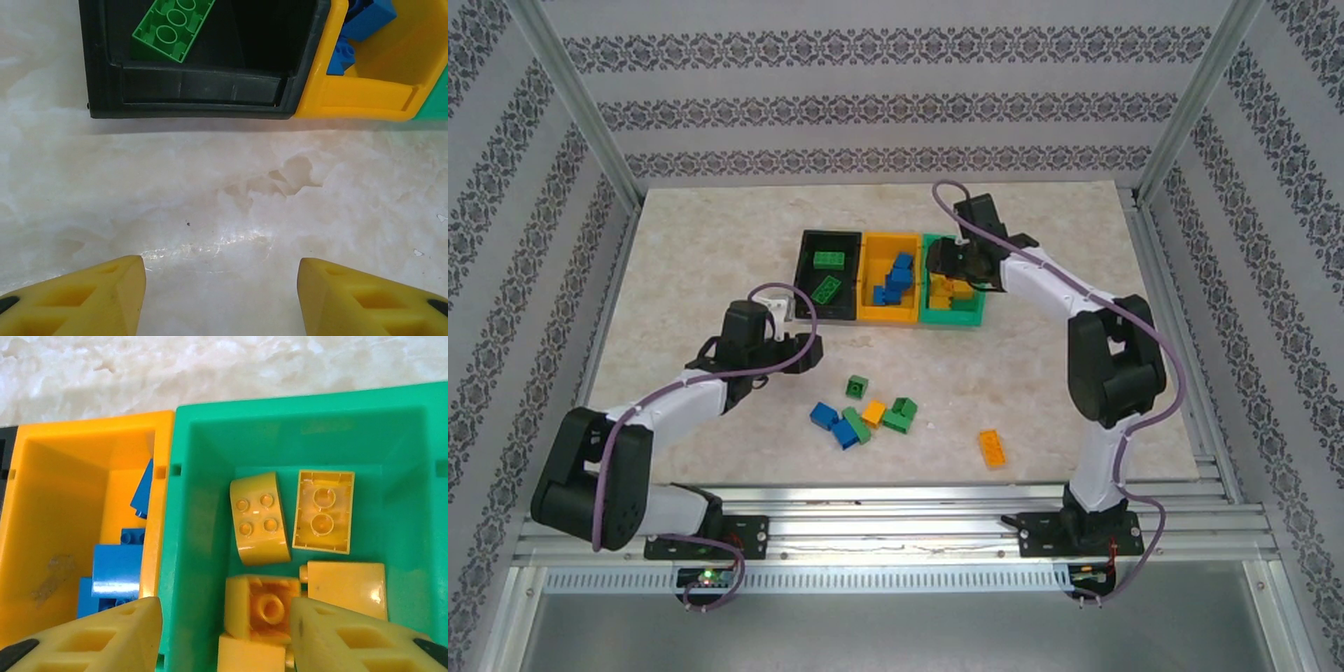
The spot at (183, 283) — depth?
152 mm

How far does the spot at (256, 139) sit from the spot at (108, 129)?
99 mm

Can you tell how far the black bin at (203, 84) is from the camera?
149 mm

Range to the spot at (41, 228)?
135 mm

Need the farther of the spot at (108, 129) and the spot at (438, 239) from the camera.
the spot at (438, 239)

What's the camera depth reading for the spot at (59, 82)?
158 mm

